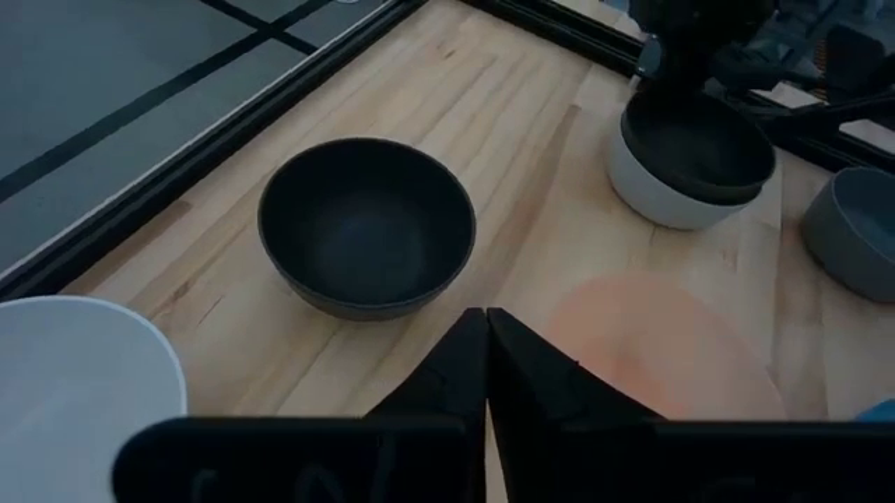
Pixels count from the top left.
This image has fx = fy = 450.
Query: Estimate the distance from the camera to the black bowl at column 368, row 215. A rough figure will do.
Result: 378 millimetres
Query: Distance, please: fingertips to the white bowl at column 678, row 211. A rough figure will do.
Result: 409 millimetres
Query: Give me the side offset to the black bowl at column 368, row 215, measured from the fingertips. A rough figure will do.
Result: Left by 80 millimetres
